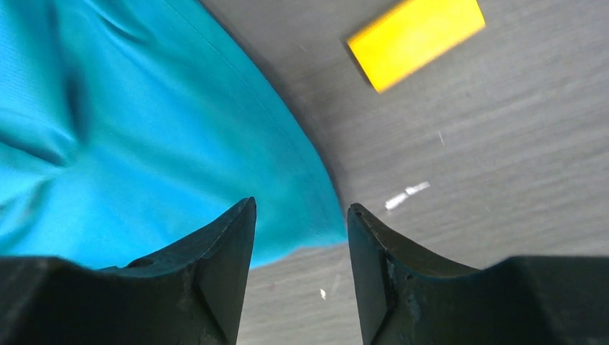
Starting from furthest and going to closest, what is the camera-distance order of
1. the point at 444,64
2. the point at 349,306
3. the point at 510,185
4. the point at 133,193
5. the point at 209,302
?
1. the point at 349,306
2. the point at 133,193
3. the point at 510,185
4. the point at 444,64
5. the point at 209,302

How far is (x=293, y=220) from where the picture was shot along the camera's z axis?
185 millimetres

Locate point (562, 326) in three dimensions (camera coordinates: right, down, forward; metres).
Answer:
(0.025, 0.015, 0.030)

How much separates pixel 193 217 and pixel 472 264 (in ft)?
0.573

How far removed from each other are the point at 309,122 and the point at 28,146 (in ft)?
0.492

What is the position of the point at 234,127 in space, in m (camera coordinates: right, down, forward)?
(-0.038, -0.024, 0.165)

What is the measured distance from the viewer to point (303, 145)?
0.544ft

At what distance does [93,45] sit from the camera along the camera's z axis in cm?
15.4

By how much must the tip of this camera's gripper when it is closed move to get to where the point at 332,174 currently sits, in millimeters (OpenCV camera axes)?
(17, -16, 24)

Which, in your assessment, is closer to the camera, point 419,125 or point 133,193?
point 419,125

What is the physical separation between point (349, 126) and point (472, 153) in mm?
66

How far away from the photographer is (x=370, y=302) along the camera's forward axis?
94 millimetres

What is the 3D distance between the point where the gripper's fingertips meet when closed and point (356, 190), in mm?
42

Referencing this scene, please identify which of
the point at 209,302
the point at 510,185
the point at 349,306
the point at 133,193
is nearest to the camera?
the point at 209,302

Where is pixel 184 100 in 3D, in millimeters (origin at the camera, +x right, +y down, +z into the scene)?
(-64, -38, 161)

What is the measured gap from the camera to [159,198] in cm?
18.8

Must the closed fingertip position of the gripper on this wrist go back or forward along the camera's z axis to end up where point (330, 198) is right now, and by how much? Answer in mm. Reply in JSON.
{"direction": "forward", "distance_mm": 28}

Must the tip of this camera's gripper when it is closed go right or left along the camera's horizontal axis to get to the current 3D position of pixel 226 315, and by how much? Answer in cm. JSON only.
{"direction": "left", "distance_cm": 2.2}

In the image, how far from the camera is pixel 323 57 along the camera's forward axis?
14.9 cm

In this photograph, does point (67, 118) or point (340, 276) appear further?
point (340, 276)

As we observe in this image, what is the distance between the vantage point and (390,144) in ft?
0.537

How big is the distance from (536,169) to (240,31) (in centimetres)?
16.8

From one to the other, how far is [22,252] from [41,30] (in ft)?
0.527

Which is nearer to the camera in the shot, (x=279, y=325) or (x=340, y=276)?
(x=340, y=276)

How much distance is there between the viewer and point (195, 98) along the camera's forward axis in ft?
0.525

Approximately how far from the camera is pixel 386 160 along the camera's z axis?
16.8 centimetres

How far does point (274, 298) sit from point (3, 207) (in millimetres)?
185
